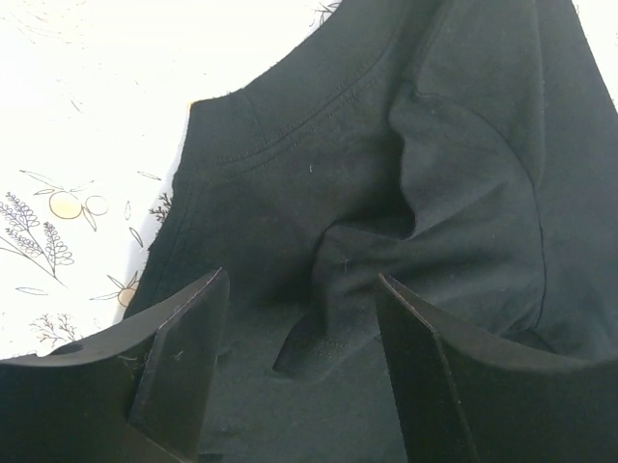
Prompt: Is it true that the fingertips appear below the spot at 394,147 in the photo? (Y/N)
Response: Y.

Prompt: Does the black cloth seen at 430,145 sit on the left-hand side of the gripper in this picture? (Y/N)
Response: N

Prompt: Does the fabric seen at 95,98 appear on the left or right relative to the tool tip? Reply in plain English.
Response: The fabric seen at 95,98 is positioned to the gripper's left.

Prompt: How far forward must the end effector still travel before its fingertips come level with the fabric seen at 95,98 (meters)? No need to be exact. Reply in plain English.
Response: The approach-axis offset between the TCP and the fabric seen at 95,98 is 0.04 m.

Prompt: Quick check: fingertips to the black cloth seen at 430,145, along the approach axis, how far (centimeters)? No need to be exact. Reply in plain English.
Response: The approach-axis offset between the TCP and the black cloth seen at 430,145 is 7 cm.

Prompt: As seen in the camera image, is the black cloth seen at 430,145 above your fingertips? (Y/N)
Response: Y.

